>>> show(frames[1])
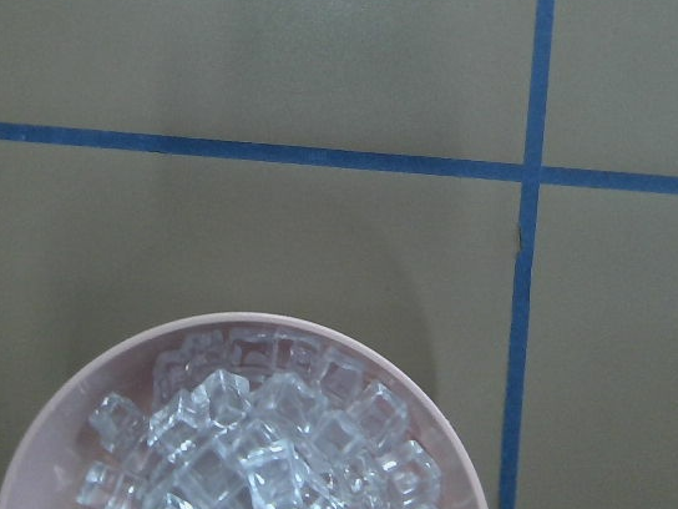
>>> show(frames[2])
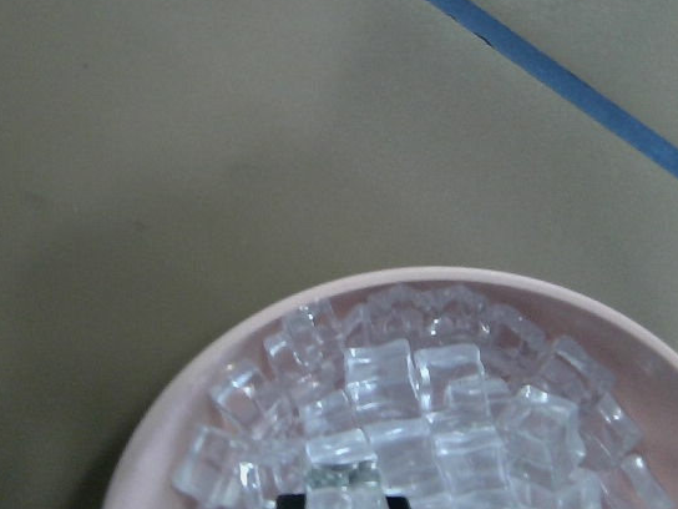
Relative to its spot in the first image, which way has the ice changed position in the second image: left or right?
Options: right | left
right

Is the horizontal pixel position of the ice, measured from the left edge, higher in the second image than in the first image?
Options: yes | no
yes

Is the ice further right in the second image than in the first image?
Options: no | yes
yes

